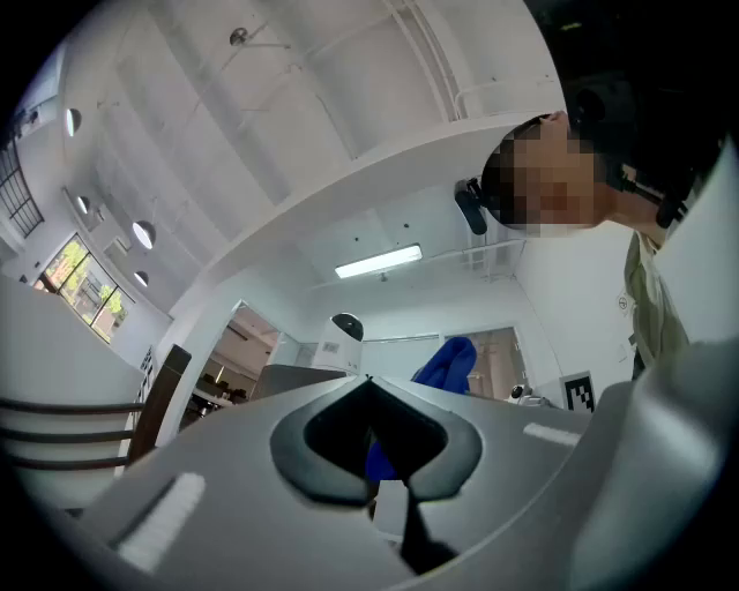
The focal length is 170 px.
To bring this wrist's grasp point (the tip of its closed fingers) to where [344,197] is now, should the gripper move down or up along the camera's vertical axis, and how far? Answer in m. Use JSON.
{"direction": "up", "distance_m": 0.572}

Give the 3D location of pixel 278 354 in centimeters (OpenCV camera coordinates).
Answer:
(-146.0, 98.4, 253.0)

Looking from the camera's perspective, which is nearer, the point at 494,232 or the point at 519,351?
the point at 519,351

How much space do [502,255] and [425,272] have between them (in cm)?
136.2

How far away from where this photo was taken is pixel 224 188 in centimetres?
187.0

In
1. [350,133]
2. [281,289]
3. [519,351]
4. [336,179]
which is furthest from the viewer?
[281,289]

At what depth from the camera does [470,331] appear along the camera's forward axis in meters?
2.162

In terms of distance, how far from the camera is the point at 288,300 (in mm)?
3006

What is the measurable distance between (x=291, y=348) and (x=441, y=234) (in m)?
3.085

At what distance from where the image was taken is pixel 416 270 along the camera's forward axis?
3088 millimetres

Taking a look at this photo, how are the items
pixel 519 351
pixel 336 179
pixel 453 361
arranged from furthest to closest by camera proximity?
1. pixel 519 351
2. pixel 336 179
3. pixel 453 361

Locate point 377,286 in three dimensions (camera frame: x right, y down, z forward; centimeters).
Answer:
(14.0, -13.8, 336.3)

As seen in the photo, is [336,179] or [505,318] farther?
[505,318]

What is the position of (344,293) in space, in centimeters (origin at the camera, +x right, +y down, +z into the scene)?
(-51.8, -0.3, 355.8)

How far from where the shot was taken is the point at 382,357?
249.8 centimetres

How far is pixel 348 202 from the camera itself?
881 millimetres

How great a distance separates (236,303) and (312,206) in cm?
213.8

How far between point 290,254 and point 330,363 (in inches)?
126.47

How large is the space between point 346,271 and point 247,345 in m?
4.072

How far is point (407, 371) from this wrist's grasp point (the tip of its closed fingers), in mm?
2392

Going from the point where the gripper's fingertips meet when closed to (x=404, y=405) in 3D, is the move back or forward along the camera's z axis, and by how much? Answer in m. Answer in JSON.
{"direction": "back", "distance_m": 0.037}

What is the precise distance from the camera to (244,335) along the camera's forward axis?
4.166m

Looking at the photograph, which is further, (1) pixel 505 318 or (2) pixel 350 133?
(1) pixel 505 318

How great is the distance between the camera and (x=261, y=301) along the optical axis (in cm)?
252.4

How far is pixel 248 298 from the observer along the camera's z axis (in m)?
2.352

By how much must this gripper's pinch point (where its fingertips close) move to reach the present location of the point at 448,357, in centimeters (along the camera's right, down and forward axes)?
(6.9, 0.8, 4.5)

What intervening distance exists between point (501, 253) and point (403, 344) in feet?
7.147
